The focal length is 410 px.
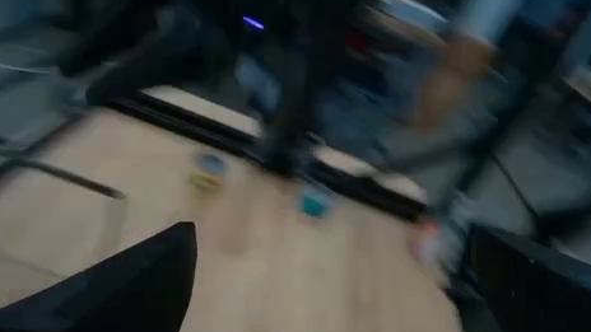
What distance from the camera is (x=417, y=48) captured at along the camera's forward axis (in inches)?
91.69

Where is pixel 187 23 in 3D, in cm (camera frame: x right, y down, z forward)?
(-6.6, -8.8, 25.8)

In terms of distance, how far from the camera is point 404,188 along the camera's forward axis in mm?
977

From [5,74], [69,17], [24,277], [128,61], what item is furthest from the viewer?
[69,17]

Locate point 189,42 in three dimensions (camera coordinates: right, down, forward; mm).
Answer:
(-65, -76, 257)

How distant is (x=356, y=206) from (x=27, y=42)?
2.588 meters

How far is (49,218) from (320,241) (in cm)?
41.3

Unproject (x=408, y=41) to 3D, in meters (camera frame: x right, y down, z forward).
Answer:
(0.606, -0.670, 2.210)

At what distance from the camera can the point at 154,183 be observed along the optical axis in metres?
0.682

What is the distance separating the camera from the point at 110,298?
66 mm

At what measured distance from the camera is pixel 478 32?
12.256 ft

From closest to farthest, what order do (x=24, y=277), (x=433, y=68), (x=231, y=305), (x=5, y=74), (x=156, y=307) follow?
1. (x=156, y=307)
2. (x=24, y=277)
3. (x=231, y=305)
4. (x=5, y=74)
5. (x=433, y=68)

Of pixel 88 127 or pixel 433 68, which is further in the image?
pixel 433 68

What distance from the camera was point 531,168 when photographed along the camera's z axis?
13.771ft

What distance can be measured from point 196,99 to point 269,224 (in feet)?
1.302

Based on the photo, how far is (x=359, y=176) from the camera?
2.895ft

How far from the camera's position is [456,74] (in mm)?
3533

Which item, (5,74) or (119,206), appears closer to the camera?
(119,206)

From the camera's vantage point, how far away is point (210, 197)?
70.7 centimetres

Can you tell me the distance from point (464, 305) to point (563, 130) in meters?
5.253

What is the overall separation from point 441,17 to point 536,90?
167.8 cm

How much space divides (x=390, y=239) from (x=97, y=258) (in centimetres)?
51.7
